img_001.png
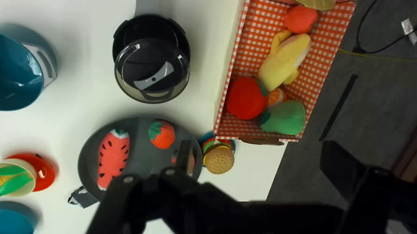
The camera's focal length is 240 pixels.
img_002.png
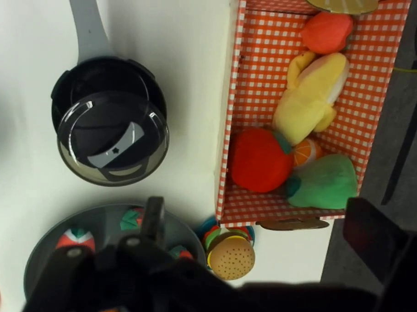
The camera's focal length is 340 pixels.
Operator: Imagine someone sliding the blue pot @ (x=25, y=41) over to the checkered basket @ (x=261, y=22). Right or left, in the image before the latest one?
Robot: Right.
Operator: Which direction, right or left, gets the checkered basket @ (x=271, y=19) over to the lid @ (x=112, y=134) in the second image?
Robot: Left.
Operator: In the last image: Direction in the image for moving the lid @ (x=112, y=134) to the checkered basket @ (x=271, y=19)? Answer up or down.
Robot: Up.
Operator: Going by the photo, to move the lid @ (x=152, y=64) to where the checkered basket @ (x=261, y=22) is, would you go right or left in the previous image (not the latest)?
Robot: Right.
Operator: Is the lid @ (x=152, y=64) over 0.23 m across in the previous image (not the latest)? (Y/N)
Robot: N.
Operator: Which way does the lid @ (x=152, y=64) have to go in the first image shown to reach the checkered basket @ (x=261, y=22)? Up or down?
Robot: Up.
